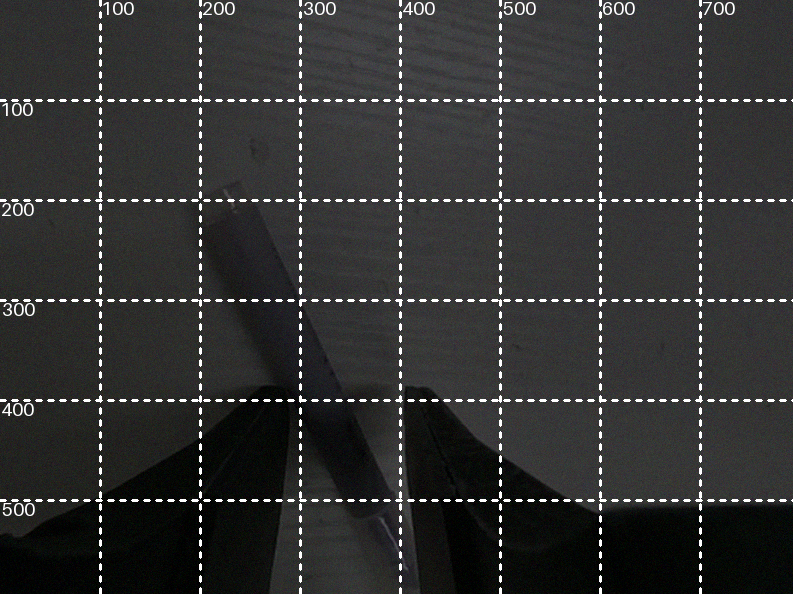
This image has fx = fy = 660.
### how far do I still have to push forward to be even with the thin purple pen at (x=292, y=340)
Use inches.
Approx. 0.4 inches.

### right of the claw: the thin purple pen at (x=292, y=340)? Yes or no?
No.

